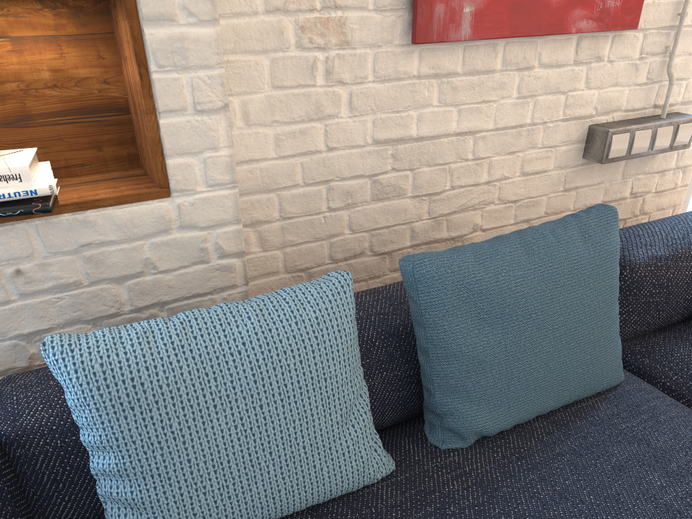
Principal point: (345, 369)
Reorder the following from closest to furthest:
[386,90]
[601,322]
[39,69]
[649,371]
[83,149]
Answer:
[39,69], [83,149], [601,322], [386,90], [649,371]

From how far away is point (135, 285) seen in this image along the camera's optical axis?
3.97 ft

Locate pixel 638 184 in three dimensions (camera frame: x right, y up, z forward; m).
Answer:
(1.01, 0.64, 2.04)

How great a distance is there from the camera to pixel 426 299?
3.68 feet

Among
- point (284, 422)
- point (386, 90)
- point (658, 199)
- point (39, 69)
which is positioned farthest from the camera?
point (658, 199)

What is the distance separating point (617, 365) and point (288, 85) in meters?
0.98

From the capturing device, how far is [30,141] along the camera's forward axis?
1.15 m

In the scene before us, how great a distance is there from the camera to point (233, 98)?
1.28 metres

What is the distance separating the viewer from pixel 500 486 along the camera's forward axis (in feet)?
3.72

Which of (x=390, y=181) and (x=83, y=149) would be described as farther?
(x=390, y=181)

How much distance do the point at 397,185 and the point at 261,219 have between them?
0.39 metres

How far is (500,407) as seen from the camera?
3.99 ft

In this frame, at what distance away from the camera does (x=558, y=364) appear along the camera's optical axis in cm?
125

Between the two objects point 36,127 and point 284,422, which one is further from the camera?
point 36,127

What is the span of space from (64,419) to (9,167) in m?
0.44

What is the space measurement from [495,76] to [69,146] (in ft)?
3.53

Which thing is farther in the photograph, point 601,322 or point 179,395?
point 601,322

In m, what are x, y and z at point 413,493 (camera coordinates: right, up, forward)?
(0.13, -0.24, 1.12)

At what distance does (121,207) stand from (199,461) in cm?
53

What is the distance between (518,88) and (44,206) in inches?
49.5

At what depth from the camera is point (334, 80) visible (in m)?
1.37

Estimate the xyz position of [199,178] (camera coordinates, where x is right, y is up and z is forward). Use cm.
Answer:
(-29, 38, 116)

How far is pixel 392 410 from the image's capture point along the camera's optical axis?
1.30 meters
